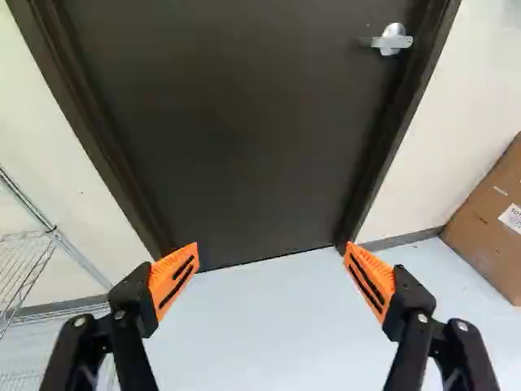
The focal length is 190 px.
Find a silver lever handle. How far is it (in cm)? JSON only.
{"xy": [392, 39], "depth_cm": 50.4}
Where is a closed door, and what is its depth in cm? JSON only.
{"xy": [237, 131], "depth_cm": 65.0}
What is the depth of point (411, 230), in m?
1.160
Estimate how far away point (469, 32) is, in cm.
53.4
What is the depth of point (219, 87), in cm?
55.9
